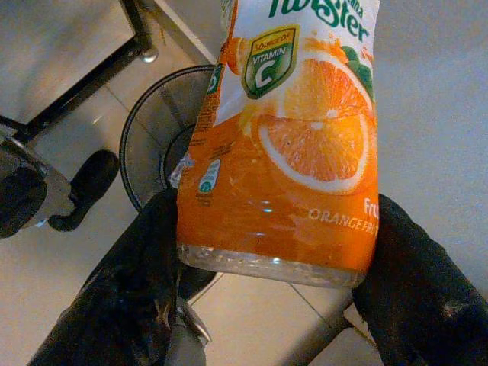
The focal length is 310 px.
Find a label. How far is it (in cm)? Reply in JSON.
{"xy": [290, 145], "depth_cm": 7.2}
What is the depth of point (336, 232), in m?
0.068
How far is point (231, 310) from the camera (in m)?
0.680
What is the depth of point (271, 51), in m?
0.085
